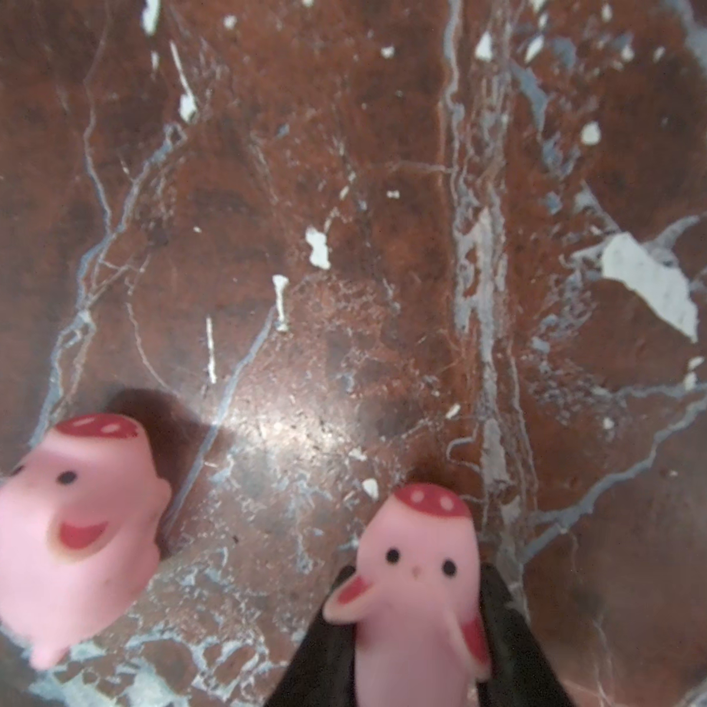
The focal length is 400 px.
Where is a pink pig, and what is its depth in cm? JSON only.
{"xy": [75, 509], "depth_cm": 8.1}
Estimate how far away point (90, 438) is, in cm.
8.9
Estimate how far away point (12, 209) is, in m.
0.096
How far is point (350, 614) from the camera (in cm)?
7.6
